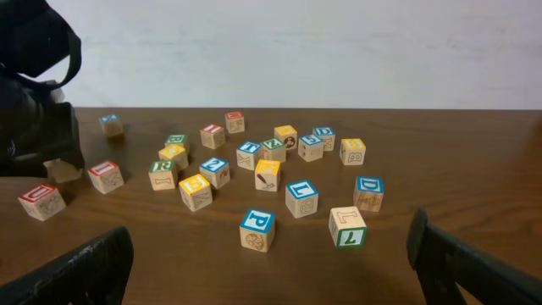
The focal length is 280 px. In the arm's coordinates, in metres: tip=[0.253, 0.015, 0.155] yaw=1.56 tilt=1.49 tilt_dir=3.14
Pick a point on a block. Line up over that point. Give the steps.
Block: at (257, 229)
Going straight down, the gripper lands: below the picture
Gap right in the picture ≈ -0.019 m
Gap up in the picture ≈ 0.140 m
Picture right, in the arm's axes = (cos(yaw), sin(yaw)) = (cos(1.56), sin(1.56)) = (0.011, 1.000)
Picture up, in the arm's axes = (-sin(yaw), cos(yaw)) = (-1.000, 0.011)
Move = gap right * picture right + gap up * picture up = -0.019 * (0.011, 1.000) + 0.140 * (-1.000, 0.011) = (-0.140, -0.017) m
Goal = tip + move = (0.253, 0.015) + (-0.140, -0.017) = (0.113, -0.002) m
Length of the move = sqrt((-0.140)^2 + (-0.017)^2) = 0.141 m
Lined up already (within 0.02 m)? 0.141 >= 0.02, so no
